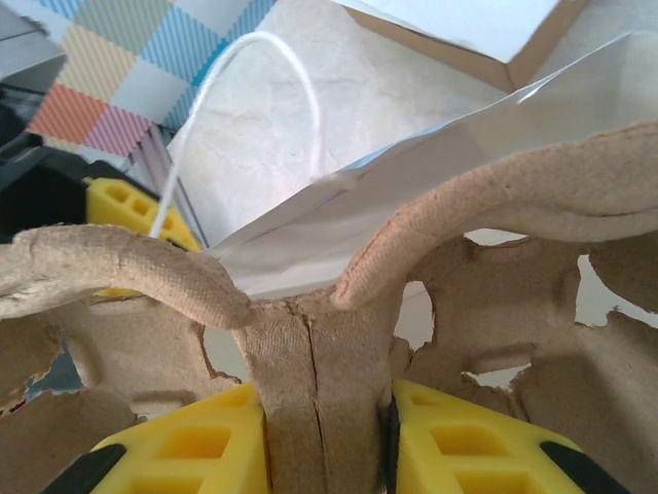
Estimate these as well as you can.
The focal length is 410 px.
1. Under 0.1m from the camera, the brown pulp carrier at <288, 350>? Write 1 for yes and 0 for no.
1
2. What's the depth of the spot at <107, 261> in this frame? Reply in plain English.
Estimated at 0.070m.
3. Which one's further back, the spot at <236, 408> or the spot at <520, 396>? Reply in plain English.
That would be the spot at <520, 396>.
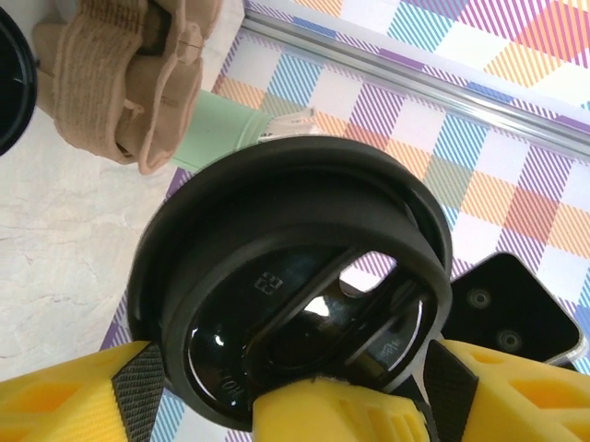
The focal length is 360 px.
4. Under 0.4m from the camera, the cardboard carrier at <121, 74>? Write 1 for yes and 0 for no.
1
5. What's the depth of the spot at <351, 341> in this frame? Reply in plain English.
Estimated at 0.093m.
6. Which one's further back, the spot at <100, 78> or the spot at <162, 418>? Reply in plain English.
That would be the spot at <162, 418>.
